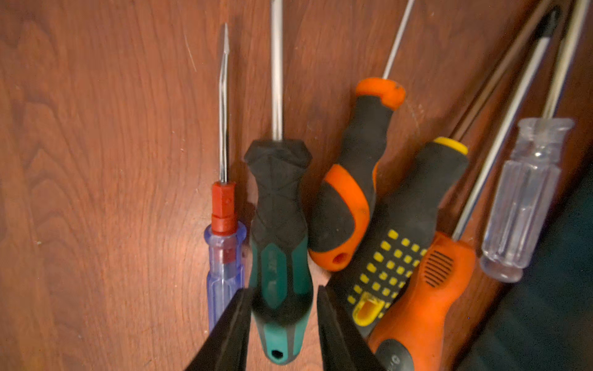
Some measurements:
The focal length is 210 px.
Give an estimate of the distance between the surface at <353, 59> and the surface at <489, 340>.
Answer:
6.4 in.
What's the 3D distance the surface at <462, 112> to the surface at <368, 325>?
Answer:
4.2 in.
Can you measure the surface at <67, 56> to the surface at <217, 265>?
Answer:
4.5 in.
